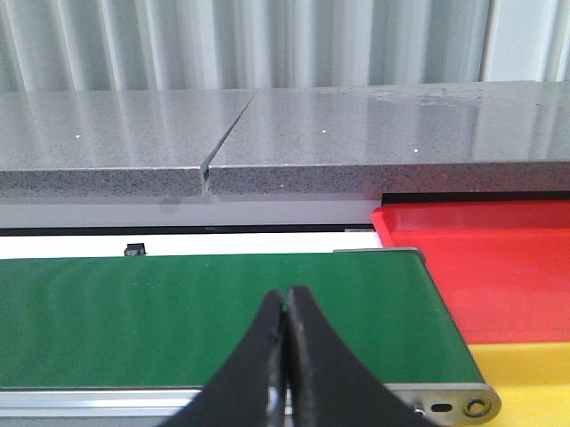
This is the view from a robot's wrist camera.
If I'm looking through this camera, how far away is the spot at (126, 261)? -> 14.5 inches
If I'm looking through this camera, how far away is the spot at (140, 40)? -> 38.9 inches
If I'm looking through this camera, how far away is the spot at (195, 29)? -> 38.0 inches
